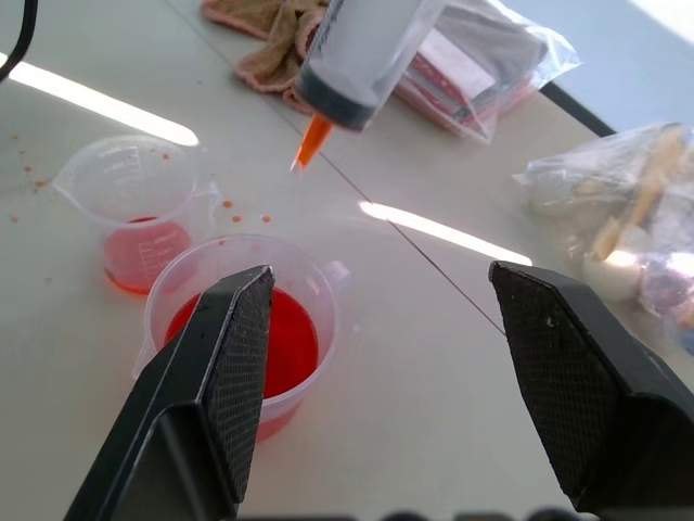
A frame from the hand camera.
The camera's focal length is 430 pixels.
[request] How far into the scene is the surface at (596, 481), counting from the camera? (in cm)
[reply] 6.4 cm
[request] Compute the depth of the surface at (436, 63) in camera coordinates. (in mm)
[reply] 487 mm
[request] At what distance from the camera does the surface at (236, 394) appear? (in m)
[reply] 0.070 m
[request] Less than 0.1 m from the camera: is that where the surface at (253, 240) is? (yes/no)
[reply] no
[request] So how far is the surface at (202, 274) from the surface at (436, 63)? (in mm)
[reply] 392 mm
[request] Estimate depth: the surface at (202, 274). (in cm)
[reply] 22.8 cm
